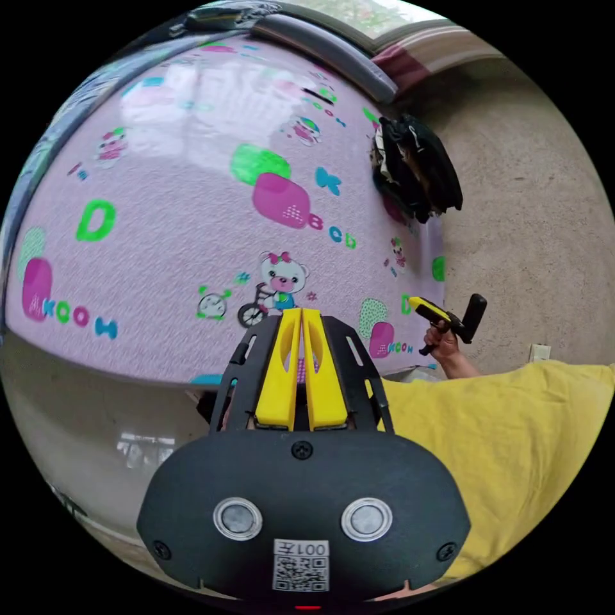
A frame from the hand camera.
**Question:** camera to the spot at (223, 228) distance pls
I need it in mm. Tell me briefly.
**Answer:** The spot at (223, 228) sits 262 millimetres from the camera.

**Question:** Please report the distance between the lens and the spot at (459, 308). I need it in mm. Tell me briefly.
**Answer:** The spot at (459, 308) appears at a camera distance of 605 millimetres.

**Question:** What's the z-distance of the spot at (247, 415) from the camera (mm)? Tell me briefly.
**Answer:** The camera is separated from the spot at (247, 415) by 60 millimetres.

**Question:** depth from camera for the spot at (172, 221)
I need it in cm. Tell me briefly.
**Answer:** The spot at (172, 221) lies at roughly 21.0 centimetres from the camera.

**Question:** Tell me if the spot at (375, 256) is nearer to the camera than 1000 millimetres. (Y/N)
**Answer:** Y

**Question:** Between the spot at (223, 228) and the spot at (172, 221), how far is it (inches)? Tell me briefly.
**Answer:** The distance of the spot at (172, 221) from the spot at (223, 228) is about 3.5 inches.

